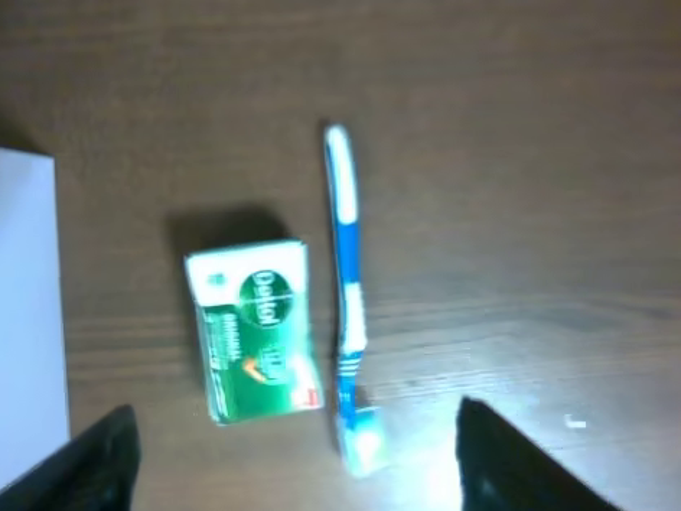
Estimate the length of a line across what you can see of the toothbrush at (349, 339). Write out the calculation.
True span ≈ 19.2 cm
Opposite edges: (326, 128), (365, 475)
Apparent span = √((365 − 326)² + (475 − 128)²) = 349 px
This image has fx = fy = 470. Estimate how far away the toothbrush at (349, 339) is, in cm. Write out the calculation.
Depth = focal length × true span / apparent span = 470 × 19.2 / 349 = 25.9 cm
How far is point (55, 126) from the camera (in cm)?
23.5
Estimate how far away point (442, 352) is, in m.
0.266
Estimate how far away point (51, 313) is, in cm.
23.5
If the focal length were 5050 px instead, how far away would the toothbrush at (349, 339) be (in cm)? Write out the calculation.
Depth = focal length × true span / apparent span = 5050 × 19.2 / 349 = 277.8 cm
